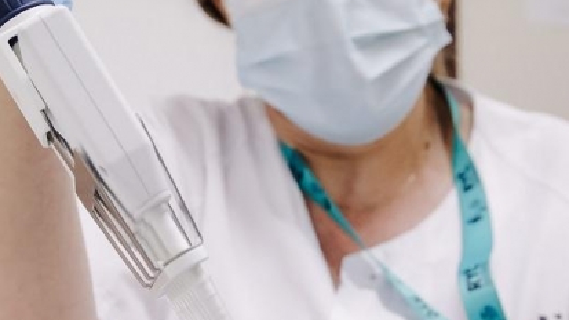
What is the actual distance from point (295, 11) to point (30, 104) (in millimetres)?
443

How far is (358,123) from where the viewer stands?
0.76 m

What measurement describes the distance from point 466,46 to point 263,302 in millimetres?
933

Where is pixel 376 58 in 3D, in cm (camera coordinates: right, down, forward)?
(9, -10, 76)

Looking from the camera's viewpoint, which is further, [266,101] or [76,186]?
[266,101]

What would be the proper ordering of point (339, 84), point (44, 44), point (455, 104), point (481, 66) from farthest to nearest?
point (481, 66) > point (455, 104) > point (339, 84) > point (44, 44)

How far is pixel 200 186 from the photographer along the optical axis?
75 cm

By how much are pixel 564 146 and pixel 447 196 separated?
14 cm

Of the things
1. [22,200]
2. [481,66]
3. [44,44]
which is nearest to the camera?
[44,44]

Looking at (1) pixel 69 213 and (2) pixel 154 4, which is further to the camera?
(2) pixel 154 4

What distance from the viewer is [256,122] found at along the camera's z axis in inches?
32.4

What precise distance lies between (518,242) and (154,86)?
1.24ft

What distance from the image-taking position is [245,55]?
783 mm

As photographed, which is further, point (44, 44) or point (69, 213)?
point (69, 213)

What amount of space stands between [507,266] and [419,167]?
14 centimetres

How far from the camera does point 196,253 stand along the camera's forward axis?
14.0 inches

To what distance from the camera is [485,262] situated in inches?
29.1

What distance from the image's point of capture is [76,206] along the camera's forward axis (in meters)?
0.51

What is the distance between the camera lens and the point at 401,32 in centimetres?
78

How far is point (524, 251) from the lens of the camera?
2.51ft

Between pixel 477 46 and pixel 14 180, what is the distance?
1173 millimetres

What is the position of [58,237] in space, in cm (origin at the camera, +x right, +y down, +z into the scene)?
(-15, 5, 52)

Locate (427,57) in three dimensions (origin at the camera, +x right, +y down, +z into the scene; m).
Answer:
(0.14, -0.10, 0.80)
